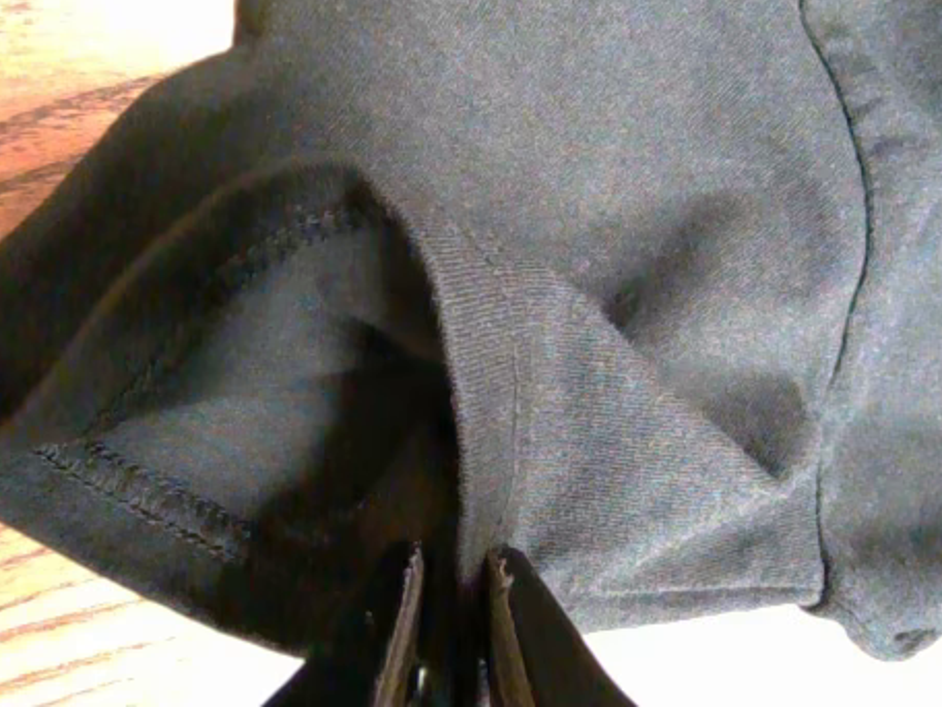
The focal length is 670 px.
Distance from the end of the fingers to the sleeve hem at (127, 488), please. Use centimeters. 5.6 cm
